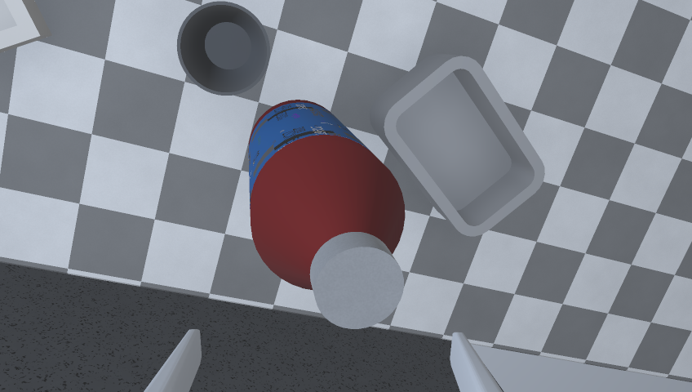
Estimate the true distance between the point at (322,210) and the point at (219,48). about 18.8 cm
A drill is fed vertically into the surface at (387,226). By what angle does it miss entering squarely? about 63 degrees
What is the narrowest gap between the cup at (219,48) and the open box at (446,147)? about 8.2 cm
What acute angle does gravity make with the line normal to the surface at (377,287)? about 0 degrees
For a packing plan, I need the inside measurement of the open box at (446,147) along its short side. about 6.0 cm
